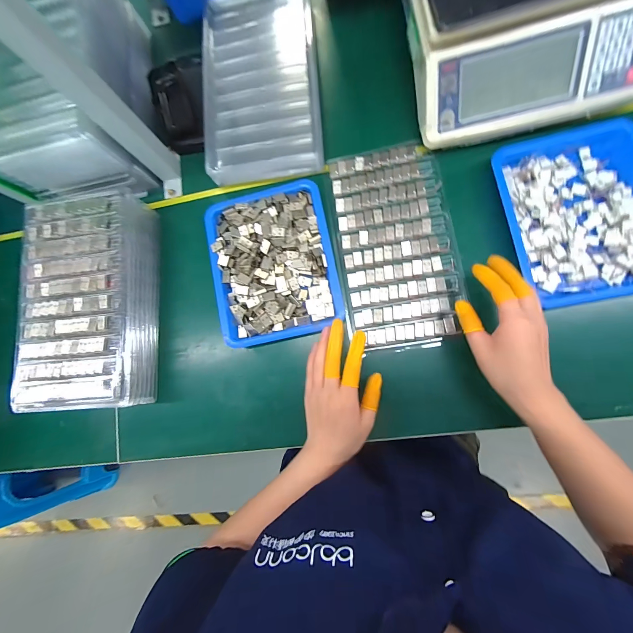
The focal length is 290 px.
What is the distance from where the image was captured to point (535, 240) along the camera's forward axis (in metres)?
0.374

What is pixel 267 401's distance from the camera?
0.414 metres

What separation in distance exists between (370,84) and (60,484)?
76.22 inches

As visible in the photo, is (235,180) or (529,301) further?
(235,180)

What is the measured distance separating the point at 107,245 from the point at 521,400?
54.1 centimetres

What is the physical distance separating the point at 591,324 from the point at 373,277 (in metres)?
0.282

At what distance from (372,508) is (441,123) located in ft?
1.488

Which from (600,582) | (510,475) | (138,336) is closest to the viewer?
(600,582)

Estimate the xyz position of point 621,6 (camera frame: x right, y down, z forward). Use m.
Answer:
(0.336, -0.341, 0.316)

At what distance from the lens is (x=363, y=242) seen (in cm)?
40.9

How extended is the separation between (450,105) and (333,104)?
0.652 feet

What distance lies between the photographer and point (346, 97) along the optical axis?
476 millimetres

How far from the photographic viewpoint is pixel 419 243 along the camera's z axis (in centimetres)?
39.6

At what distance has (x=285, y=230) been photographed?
39.9cm

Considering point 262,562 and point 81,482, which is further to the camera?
point 81,482

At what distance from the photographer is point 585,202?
1.210 feet

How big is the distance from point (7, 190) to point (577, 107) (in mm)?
806

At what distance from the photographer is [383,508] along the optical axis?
0.247 metres

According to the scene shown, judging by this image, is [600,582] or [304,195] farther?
[304,195]

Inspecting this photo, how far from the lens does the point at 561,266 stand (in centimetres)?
36.6

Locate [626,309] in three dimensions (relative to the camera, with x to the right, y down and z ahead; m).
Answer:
(0.383, -0.008, 0.356)

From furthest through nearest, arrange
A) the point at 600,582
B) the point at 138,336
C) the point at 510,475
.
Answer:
the point at 510,475
the point at 138,336
the point at 600,582

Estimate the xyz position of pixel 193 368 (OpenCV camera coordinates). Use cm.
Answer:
(-18.5, 7.9, 43.4)
